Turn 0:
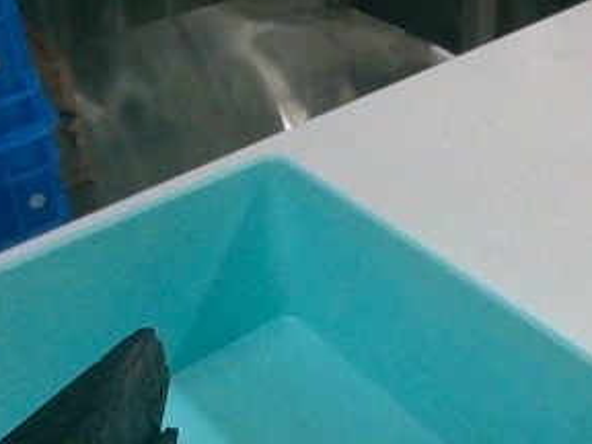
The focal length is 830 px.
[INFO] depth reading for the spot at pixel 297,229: 43.5 cm.
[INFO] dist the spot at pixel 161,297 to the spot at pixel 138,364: 33.2 cm.
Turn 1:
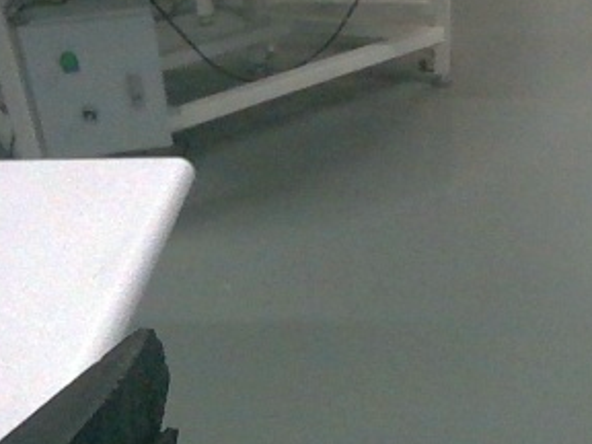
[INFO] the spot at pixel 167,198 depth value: 61.9 cm.
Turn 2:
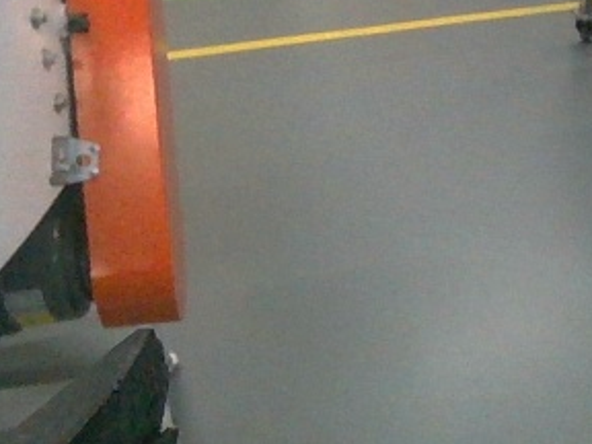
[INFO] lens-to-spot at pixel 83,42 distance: 91.9 cm.
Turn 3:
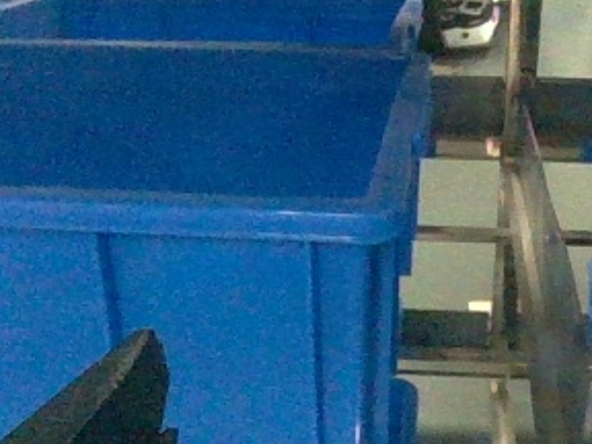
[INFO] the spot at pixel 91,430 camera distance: 8.8 cm.
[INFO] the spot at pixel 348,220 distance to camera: 37.0 cm.
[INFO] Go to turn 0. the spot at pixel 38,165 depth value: 61.5 cm.
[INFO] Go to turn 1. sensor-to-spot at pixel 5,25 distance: 167.7 cm.
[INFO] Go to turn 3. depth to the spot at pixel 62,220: 39.4 cm.
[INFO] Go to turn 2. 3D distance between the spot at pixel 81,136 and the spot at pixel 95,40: 10.4 cm.
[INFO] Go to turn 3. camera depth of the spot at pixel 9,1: 109.0 cm.
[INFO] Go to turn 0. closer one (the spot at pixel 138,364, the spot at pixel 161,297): The spot at pixel 138,364.
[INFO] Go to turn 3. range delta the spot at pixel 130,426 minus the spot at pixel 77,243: -31.3 cm.
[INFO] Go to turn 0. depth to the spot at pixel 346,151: 64.5 cm.
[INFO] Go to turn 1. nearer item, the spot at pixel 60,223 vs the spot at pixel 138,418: The spot at pixel 138,418.
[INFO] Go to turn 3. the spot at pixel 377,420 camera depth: 46.0 cm.
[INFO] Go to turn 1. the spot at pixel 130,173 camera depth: 64.3 cm.
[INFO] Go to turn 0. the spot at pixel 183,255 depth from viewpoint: 42.6 cm.
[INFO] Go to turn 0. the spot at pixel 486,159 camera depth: 61.8 cm.
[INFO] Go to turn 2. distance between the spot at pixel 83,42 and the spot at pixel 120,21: 4.4 cm.
